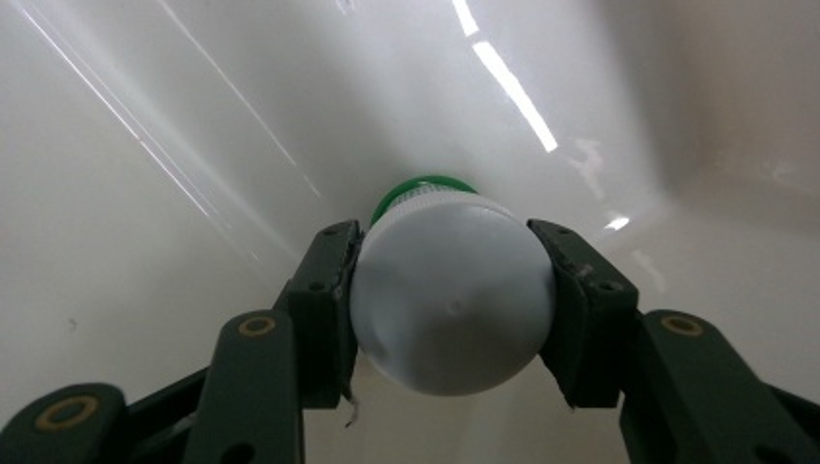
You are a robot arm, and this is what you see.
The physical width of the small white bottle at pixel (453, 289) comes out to 4 cm.
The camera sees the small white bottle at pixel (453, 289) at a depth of 8 cm.
